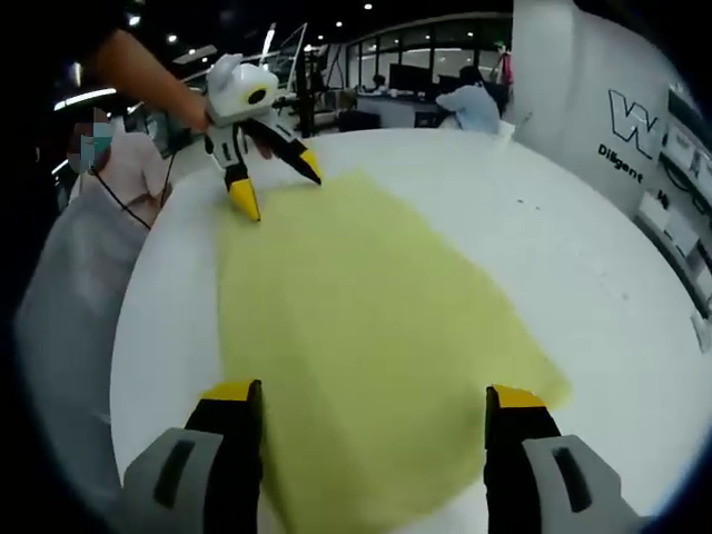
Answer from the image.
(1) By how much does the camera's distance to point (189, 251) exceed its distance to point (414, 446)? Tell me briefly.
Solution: About 4.5 in further away.
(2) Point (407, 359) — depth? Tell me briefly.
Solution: Around 5.6 in.
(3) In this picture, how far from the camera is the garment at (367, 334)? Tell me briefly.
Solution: Roughly 6.2 in.
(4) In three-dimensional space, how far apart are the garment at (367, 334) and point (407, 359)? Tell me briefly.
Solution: About 1.3 in.
